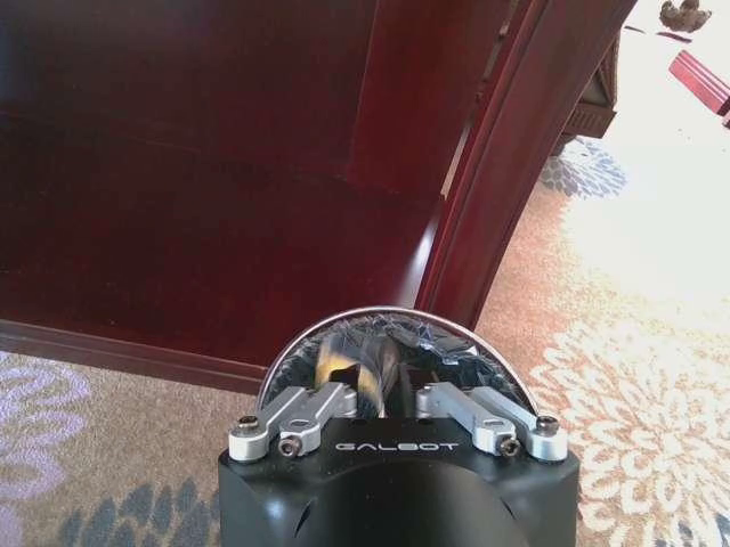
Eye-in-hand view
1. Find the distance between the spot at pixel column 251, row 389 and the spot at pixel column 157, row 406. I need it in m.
Roughly 0.120 metres.
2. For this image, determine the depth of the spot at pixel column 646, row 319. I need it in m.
Roughly 0.842 metres.
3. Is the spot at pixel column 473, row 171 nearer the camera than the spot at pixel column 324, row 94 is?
Yes.
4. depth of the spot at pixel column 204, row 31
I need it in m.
Roughly 0.689 metres.
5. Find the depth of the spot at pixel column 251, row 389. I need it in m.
Roughly 0.586 metres.
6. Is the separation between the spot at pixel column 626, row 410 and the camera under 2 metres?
Yes.
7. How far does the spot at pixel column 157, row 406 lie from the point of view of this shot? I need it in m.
Roughly 0.571 metres.
